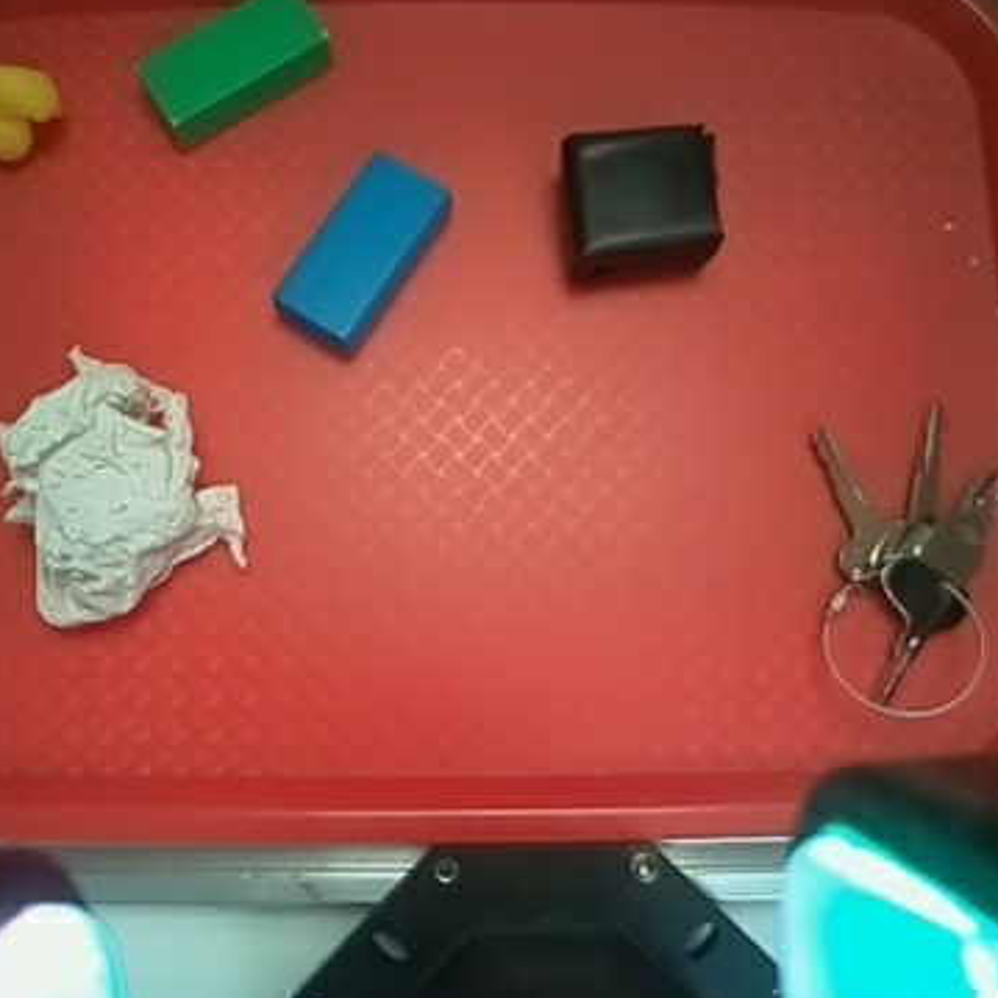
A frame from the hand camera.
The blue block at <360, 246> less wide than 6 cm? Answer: yep
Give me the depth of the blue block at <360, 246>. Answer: about 28.9 cm
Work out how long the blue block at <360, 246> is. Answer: about 6.3 cm
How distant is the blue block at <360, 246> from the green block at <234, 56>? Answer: about 7.8 cm
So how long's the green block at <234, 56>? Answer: about 6.1 cm
